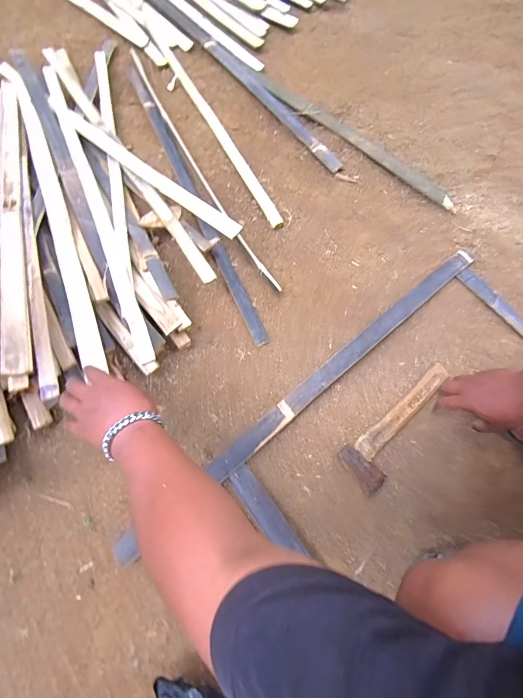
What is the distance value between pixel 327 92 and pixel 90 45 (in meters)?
0.753

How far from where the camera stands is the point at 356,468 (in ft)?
1.922

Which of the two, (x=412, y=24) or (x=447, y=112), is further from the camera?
(x=412, y=24)

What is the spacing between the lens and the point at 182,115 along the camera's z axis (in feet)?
3.083

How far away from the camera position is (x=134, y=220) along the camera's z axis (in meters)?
0.710

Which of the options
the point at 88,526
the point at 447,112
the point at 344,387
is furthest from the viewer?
the point at 447,112

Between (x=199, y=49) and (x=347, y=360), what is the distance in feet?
3.517

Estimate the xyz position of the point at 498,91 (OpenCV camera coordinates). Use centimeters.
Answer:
(69.4, -75.2, 100.6)

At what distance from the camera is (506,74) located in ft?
3.448

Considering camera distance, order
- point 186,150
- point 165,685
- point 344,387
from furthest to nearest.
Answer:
point 186,150
point 344,387
point 165,685

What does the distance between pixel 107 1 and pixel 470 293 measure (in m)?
1.478

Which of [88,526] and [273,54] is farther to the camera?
[273,54]

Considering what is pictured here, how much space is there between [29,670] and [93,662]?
0.088 m

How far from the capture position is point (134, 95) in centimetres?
94.6

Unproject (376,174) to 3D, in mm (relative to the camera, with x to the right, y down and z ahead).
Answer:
(280, -425, 836)

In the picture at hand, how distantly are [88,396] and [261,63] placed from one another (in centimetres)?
110.2

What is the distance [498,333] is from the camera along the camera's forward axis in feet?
2.333

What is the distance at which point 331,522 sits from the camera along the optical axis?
0.574 m

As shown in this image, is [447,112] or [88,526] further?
[447,112]

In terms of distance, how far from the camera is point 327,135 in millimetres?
877

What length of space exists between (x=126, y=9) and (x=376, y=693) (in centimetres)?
168.3

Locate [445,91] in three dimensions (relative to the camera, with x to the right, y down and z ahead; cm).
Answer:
(53.4, -74.7, 100.0)

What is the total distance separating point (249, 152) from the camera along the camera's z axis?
2.920ft
